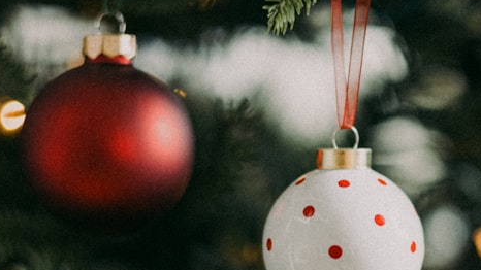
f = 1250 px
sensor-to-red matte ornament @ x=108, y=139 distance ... 42.6cm.
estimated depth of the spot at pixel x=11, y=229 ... 48.9cm.
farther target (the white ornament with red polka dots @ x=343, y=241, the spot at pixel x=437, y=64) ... The spot at pixel x=437, y=64.
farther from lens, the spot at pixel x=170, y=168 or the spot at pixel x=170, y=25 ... The spot at pixel x=170, y=25.
